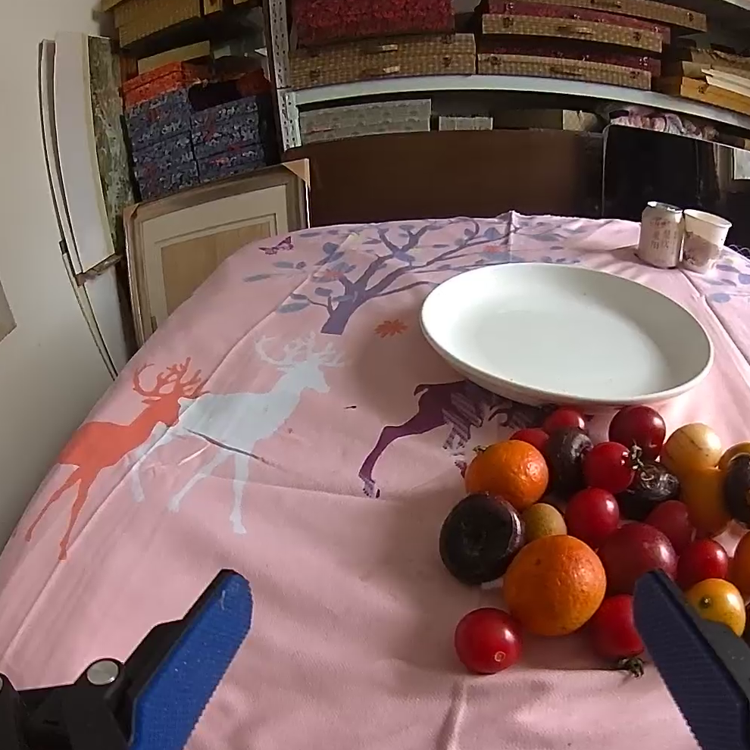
A horizontal line sweeps down the photo from the top edge. Which of the large orange at pixel (554,583) or the paper cup at pixel (706,231) does it touch first?
The paper cup
Facing the camera, which way do I nudge the paper cup at pixel (706,231) so it gets nearer the red tomato at pixel (487,642), my left or right?
Right
Which of the red tomato at pixel (487,642) or the paper cup at pixel (706,231) could a straight wire from the camera reach using the shorter length?
The red tomato
Would the red tomato at pixel (487,642) need a longer hook than the paper cup at pixel (706,231) to pull it in to the camera?
No
Suppose the large orange at pixel (554,583) stays put and the paper cup at pixel (706,231) gets nudged toward it. Seen from the camera, does the paper cup at pixel (706,231) slide left or right?
Left
If this picture were rotated 90 degrees clockwise, which of the large orange at pixel (554,583) or the paper cup at pixel (706,231) would be further left?
The large orange
